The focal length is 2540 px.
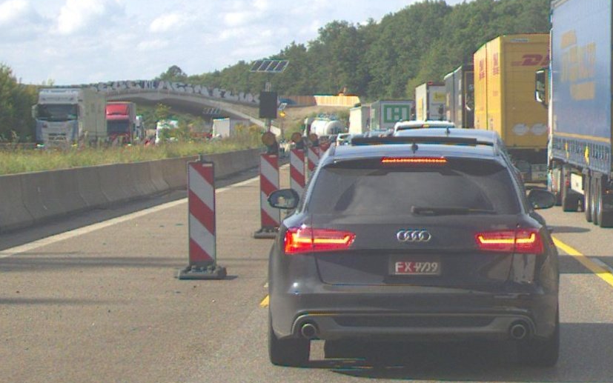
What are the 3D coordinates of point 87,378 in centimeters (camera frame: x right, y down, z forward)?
(-133, 114, 1556)

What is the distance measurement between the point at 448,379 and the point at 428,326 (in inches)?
20.0

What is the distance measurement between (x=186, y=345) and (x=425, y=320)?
317 cm

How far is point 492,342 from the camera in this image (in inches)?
610

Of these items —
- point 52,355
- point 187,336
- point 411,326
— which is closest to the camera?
point 411,326

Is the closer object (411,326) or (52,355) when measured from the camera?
(411,326)

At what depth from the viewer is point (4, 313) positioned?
2078 cm

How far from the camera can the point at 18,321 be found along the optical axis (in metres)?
19.8

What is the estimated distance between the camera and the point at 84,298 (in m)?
22.6

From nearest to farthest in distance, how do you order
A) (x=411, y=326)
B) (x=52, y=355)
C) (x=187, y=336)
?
1. (x=411, y=326)
2. (x=52, y=355)
3. (x=187, y=336)

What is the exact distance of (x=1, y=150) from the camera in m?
44.6

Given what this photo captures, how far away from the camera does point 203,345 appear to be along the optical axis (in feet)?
58.7

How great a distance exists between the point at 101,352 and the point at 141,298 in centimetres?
551

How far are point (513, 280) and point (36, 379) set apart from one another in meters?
2.95

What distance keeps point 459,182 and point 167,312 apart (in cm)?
611

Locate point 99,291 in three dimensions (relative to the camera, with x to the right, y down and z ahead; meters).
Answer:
(-1.92, 0.92, 23.65)

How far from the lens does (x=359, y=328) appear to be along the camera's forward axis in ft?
49.9

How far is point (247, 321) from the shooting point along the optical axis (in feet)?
65.7

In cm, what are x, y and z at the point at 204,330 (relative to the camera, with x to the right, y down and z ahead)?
(-77, 104, 1931)

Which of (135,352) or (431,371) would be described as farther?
(135,352)

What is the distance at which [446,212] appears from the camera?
50.0 ft

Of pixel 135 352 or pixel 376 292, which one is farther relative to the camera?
pixel 135 352

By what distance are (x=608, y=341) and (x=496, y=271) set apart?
125 inches
